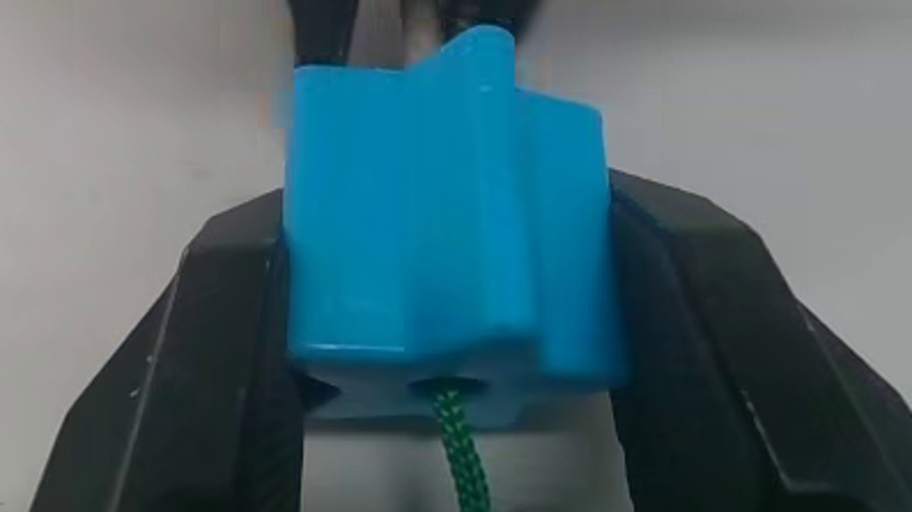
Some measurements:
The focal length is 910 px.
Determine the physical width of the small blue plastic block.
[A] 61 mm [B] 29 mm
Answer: B
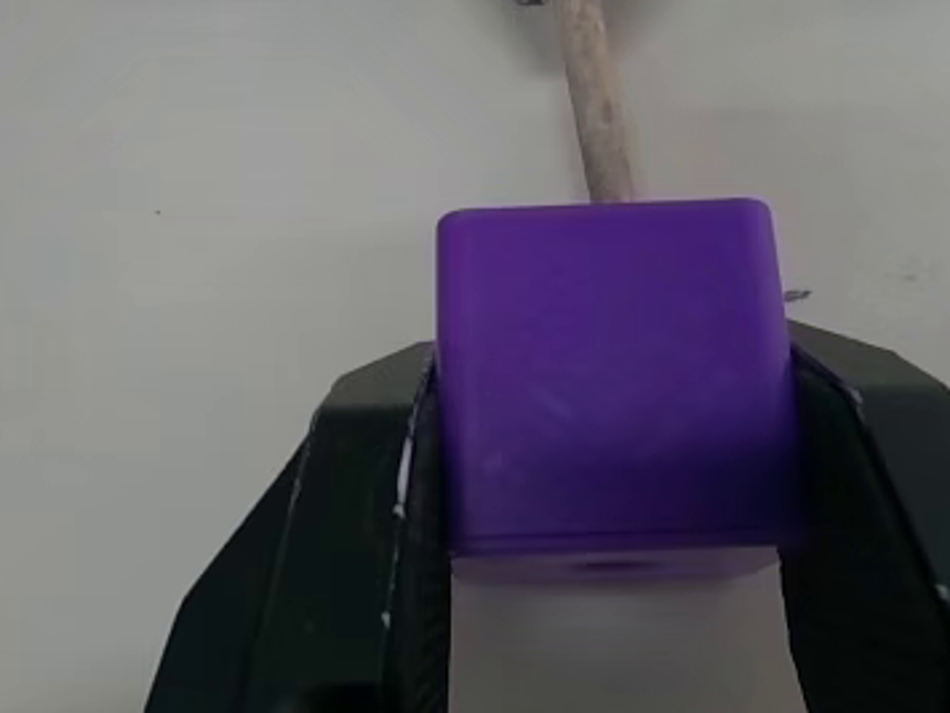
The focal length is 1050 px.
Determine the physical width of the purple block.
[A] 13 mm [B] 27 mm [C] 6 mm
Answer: B
